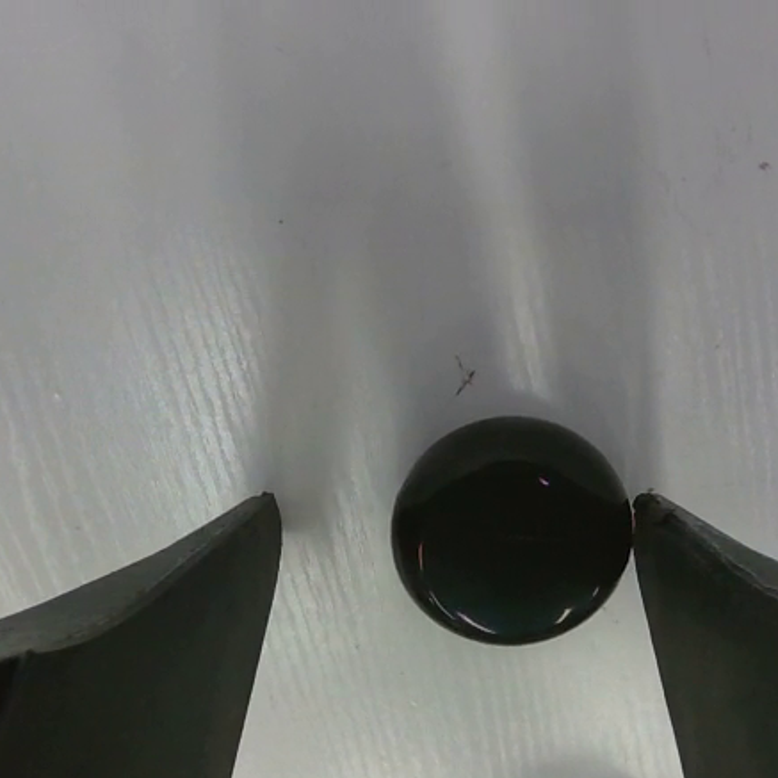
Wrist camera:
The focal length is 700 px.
fingertip-to-black disc near [510, 511] distance ... 20 millimetres.
